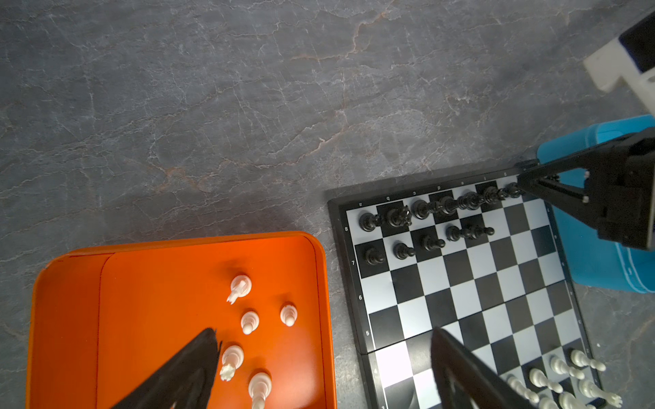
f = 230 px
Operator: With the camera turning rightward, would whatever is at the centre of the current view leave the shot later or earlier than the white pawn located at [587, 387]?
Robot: earlier
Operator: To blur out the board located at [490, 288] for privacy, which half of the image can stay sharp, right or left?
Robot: left
